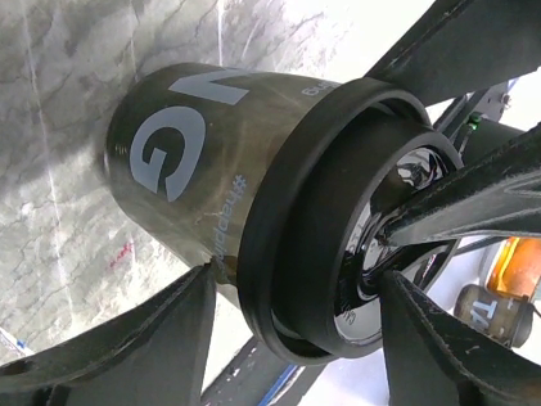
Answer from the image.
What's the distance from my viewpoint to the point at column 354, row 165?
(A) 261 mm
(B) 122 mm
(B) 122 mm

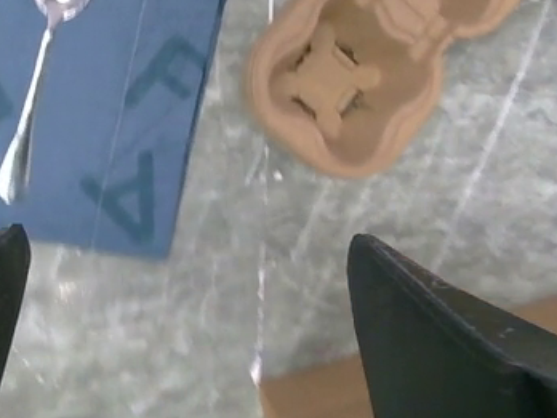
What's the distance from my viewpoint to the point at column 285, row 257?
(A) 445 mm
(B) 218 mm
(A) 445 mm

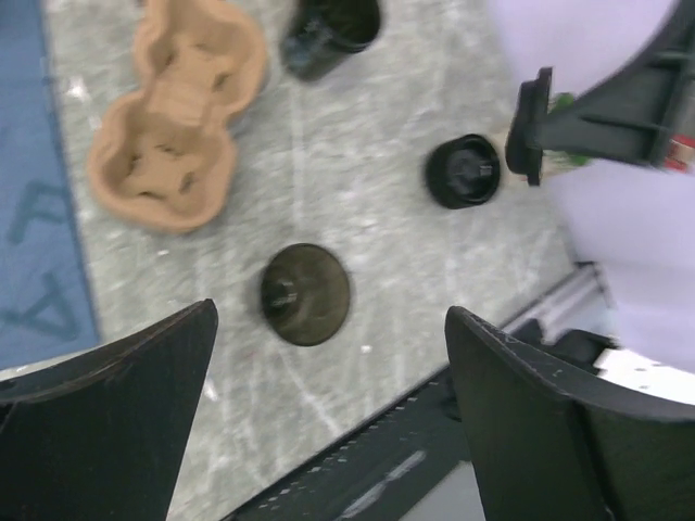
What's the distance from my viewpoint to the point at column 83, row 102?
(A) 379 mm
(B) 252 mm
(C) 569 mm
(A) 379 mm

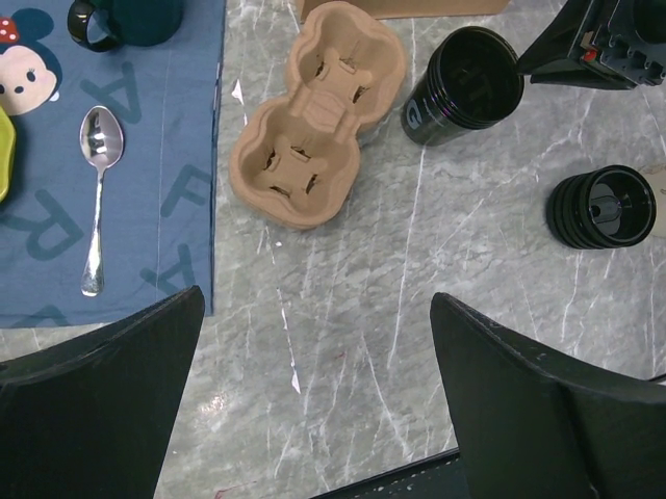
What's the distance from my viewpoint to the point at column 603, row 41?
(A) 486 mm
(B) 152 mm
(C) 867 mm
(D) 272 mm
(D) 272 mm

